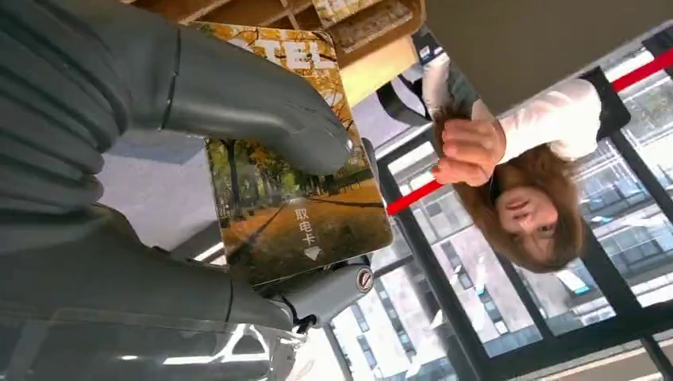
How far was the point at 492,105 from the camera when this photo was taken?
0.887 ft

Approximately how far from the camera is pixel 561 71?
250 millimetres

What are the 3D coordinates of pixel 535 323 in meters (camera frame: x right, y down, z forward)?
(1.677, 1.105, 2.879)

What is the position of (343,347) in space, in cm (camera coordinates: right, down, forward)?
(6.7, 164.8, 365.4)

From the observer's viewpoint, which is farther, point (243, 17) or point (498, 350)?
point (498, 350)

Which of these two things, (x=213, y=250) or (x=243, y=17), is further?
(x=213, y=250)

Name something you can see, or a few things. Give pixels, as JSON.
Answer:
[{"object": "card", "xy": [305, 214]}]

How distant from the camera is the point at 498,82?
27.3 centimetres

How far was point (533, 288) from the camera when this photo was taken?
114.73 inches

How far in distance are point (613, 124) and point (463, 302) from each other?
8.268ft

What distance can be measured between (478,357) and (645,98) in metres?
2.500

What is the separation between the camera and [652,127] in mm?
2619

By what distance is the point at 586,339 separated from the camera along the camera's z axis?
8.707 feet

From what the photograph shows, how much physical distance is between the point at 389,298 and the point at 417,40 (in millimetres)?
3264

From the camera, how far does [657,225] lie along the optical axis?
2576mm

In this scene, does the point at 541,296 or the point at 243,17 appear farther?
the point at 541,296

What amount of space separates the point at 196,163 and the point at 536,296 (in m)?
2.872

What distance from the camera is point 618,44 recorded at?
237 mm
